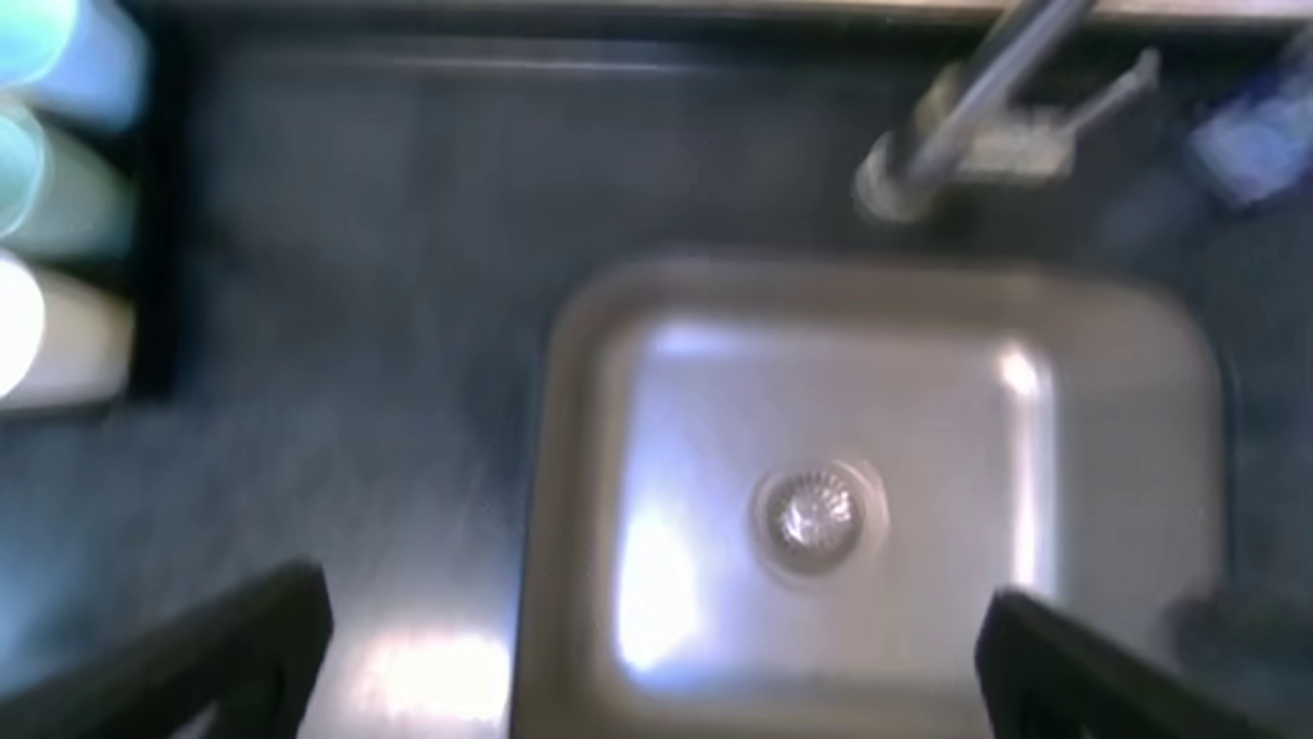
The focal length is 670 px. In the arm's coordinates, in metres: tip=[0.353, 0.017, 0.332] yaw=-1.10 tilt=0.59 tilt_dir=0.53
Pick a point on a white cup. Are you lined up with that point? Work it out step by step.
White cup: at (66, 325)
Where the gripper would land: (675, 482)
Gap right in the image: about -0.332 m
Gap up in the image: about 0.079 m
Image right, in the arm's axes = (cos(yaw), sin(yaw)) = (cos(-1.10), sin(-1.10)) = (0.454, -0.891)
Image up, in the arm's axes = (-sin(yaw), cos(yaw)) = (0.891, 0.454)
Move = gap right * image right + gap up * image up = -0.332 * (0.454, -0.891) + 0.079 * (0.891, 0.454) = (-0.080, 0.332) m
Goal = tip + move = (0.353, 0.017) + (-0.080, 0.332) = (0.273, 0.349) m
Length of the move = sqrt((-0.080)^2 + 0.332^2) = 0.342 m
Lined up (within 0.02 m)? 0.342 >= 0.02, so no
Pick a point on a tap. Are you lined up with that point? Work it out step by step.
Tap: at (969, 140)
Where the gripper would land: (675, 482)
Gap right in the image: about 0.151 m
Gap up in the image: about 0.187 m
Image right, in the arm's axes = (cos(yaw), sin(yaw)) = (cos(-1.10), sin(-1.10)) = (0.454, -0.891)
Image up, in the arm's axes = (-sin(yaw), cos(yaw)) = (0.891, 0.454)
Move = gap right * image right + gap up * image up = 0.151 * (0.454, -0.891) + 0.187 * (0.891, 0.454) = (0.235, -0.050) m
Goal = tip + move = (0.353, 0.017) + (0.235, -0.050) = (0.588, -0.033) m
Length of the move = sqrt(0.235^2 + (-0.050)^2) = 0.240 m
Lined up (within 0.02 m)? 0.240 >= 0.02, so no
